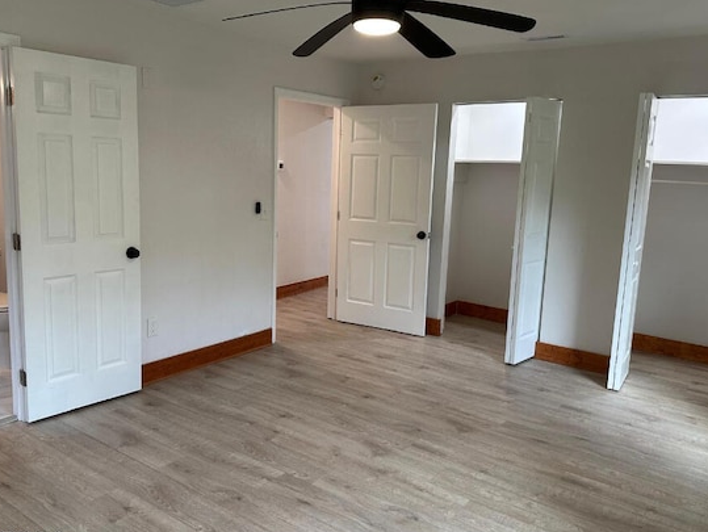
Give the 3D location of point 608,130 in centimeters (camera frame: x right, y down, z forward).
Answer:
(191, -102, 431)

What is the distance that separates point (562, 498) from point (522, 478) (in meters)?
0.21

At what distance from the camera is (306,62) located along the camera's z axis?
4820 millimetres

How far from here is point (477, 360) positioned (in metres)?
4.68

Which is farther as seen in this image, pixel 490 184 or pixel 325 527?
pixel 490 184

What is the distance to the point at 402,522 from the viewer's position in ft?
8.23

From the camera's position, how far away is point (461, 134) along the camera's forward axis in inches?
220

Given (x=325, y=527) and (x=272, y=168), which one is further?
(x=272, y=168)

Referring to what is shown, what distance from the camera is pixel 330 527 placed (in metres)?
2.44

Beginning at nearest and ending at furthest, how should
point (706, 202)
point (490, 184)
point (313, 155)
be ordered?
1. point (706, 202)
2. point (490, 184)
3. point (313, 155)

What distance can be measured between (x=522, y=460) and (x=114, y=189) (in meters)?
2.79

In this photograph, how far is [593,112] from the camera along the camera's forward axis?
436cm

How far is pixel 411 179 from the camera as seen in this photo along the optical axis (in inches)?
199

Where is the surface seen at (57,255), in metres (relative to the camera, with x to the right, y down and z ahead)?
(-1.68, -0.06, 3.17)

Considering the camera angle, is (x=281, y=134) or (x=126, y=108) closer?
(x=126, y=108)

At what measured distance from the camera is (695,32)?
3.78 meters

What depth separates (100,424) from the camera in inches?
128

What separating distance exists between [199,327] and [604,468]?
2.79 metres

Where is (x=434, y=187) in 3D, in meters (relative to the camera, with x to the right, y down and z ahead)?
(0.71, -0.70, 5.09)

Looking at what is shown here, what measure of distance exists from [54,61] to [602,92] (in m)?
3.72

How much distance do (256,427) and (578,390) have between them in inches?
91.2

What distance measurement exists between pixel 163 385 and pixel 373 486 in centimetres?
180

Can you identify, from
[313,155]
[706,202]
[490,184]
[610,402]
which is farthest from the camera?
[313,155]
